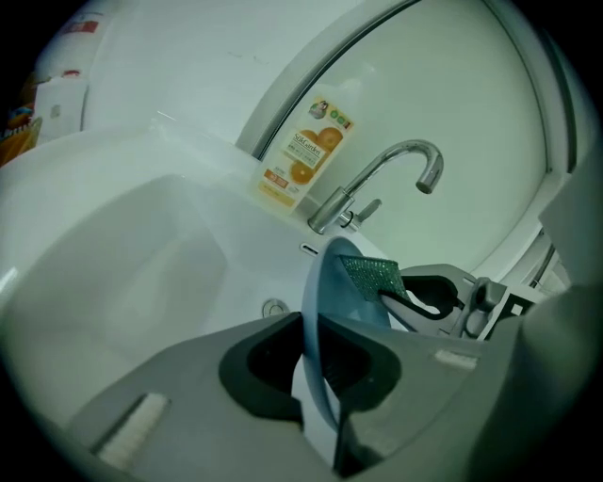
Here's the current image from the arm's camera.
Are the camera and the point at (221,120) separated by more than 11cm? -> Yes.
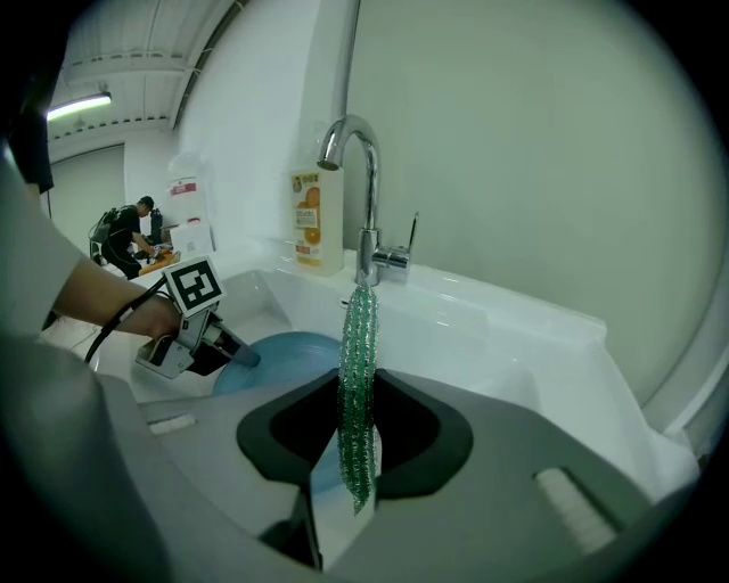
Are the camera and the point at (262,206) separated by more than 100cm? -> No.
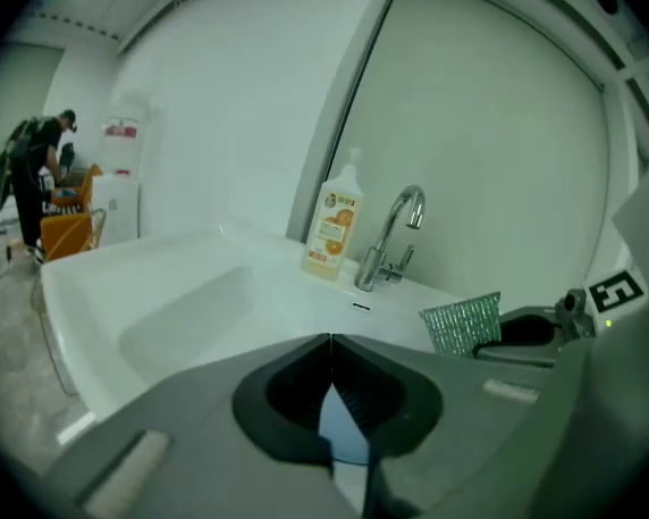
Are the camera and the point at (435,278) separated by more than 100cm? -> No.
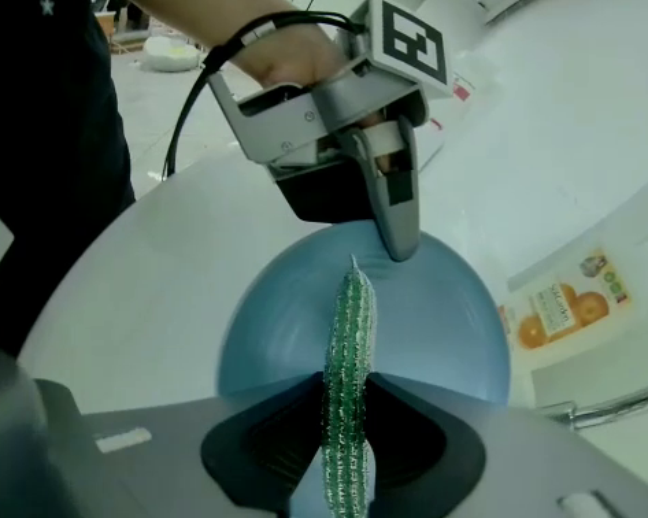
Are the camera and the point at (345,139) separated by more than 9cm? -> Yes.
